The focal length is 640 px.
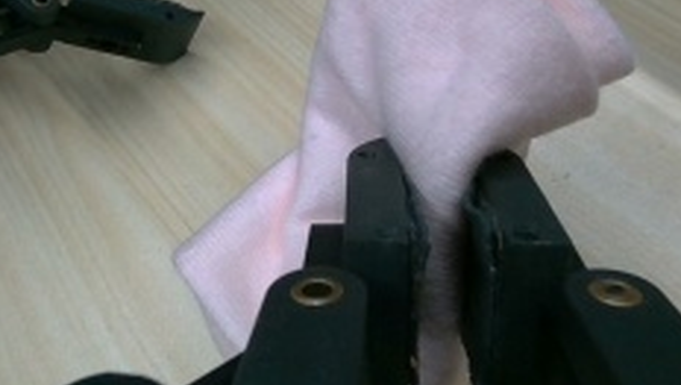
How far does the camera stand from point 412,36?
89mm

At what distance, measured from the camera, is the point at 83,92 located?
227 mm

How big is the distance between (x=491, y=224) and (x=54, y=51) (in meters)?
0.212

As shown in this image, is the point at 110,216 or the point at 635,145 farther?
the point at 110,216

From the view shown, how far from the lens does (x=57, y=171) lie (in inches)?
8.48

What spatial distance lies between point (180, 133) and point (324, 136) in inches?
4.52

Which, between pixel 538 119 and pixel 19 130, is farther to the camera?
pixel 19 130

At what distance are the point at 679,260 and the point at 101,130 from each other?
180 millimetres

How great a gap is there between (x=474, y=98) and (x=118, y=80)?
0.561 feet

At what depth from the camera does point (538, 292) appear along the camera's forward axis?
0.074 metres

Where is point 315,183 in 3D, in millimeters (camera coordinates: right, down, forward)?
(-4, -2, 102)

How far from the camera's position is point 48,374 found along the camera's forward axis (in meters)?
0.185

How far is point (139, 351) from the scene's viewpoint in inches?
7.13

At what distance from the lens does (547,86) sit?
0.084 metres

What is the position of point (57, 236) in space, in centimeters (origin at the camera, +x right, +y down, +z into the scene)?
(-8.8, 1.3, 20.4)

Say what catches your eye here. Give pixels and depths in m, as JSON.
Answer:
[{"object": "pink folded cloth", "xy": [459, 33], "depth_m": 0.085}]

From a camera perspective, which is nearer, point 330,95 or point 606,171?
point 330,95

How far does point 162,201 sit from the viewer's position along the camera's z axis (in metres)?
0.200
